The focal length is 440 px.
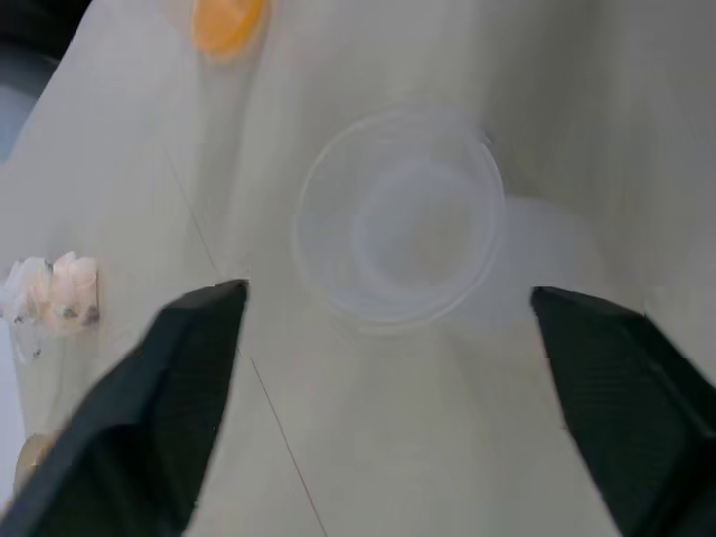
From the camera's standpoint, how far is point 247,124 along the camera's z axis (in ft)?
1.155

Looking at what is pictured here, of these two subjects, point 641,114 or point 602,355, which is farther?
point 641,114

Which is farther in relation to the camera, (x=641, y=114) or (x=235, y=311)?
(x=641, y=114)

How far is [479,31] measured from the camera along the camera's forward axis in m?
0.239

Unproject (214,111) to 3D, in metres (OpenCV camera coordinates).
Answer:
(-0.124, -0.140, 0.382)

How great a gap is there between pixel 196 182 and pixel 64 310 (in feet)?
0.672

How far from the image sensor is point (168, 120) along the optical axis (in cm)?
42.5

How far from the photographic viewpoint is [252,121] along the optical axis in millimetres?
349

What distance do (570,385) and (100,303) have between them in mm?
465

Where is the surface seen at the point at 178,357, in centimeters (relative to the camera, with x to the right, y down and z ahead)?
(-2.6, 1.3, 6.5)

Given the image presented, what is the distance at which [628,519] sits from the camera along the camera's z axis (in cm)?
6.9

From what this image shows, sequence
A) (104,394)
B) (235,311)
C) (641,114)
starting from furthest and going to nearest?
(641,114), (235,311), (104,394)

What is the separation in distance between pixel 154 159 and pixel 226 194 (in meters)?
0.127

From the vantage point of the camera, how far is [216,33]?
0.375m

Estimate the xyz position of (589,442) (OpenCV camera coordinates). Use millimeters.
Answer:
(42, 31, 79)

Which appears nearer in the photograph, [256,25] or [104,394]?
[104,394]

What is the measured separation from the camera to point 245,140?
0.351 meters

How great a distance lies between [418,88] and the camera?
25.5 centimetres

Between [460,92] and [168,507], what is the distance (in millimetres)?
234

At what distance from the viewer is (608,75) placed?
7.78 inches

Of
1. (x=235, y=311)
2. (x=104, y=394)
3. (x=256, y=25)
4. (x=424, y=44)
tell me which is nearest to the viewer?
(x=104, y=394)

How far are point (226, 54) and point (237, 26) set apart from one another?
1.21 inches

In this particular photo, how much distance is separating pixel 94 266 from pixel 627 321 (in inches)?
19.45
